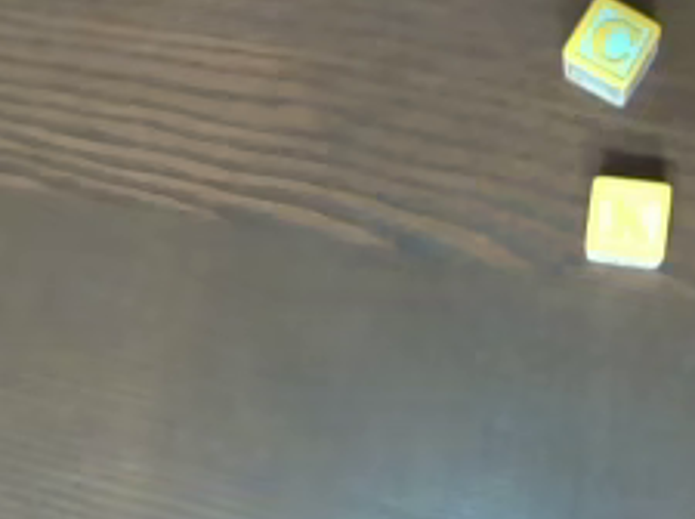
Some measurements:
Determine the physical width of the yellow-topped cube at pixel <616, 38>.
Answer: About 3.2 cm, judging by the image.
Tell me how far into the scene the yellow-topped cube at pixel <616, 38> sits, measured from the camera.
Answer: Looks like 39.8 cm.
